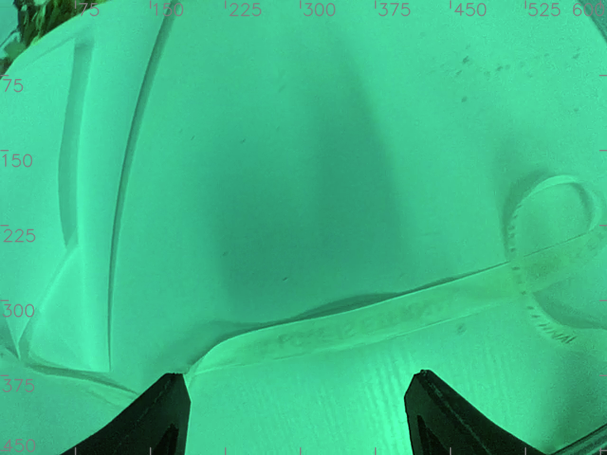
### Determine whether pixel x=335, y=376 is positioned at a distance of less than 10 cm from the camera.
no

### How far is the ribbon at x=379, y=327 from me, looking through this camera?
about 18.6 cm

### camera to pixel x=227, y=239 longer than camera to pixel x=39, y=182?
no

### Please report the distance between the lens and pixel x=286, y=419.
about 19.4 cm

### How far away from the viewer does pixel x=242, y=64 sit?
about 22.0 cm

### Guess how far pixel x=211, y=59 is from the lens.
about 22.7 cm

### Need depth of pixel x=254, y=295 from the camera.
about 20.5 cm

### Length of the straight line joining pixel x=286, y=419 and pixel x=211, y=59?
about 26.9 cm

